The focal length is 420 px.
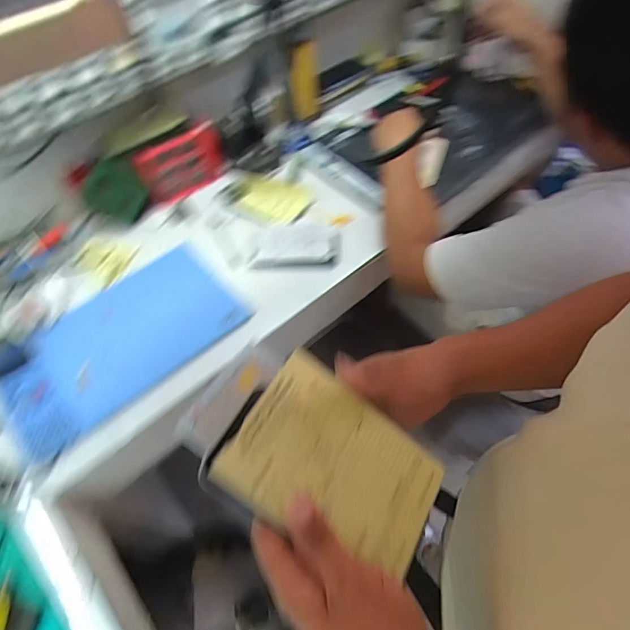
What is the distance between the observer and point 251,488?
0.893ft

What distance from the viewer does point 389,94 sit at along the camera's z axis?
104.3 centimetres

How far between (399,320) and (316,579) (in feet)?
3.392

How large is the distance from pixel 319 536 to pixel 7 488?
0.511 meters

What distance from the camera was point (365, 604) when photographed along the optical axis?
0.764 ft

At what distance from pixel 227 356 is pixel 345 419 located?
0.476 metres

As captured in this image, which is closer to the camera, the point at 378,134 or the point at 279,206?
the point at 279,206

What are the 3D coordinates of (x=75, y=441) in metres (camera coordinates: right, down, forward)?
(-0.336, 0.178, 0.588)

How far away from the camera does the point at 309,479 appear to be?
29.1 cm

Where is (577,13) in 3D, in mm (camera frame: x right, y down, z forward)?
(285, -327, 456)

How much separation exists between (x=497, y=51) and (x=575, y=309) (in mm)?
822

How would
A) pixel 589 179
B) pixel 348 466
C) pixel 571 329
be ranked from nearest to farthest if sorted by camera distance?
pixel 348 466
pixel 571 329
pixel 589 179

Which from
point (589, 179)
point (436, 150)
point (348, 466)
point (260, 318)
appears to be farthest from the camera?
point (436, 150)

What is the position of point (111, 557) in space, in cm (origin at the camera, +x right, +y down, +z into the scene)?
(-29.3, 35.0, 60.5)

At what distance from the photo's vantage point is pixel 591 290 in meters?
0.398

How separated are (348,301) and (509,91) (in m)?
0.667

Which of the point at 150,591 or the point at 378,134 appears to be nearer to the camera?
the point at 150,591

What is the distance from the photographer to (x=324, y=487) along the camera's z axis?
295 mm

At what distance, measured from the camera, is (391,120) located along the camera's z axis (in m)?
0.921

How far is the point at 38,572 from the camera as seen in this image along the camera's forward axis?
50.9 centimetres

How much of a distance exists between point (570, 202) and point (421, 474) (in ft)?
1.462

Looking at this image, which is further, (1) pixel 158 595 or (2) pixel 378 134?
(2) pixel 378 134

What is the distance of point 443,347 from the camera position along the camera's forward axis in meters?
0.362
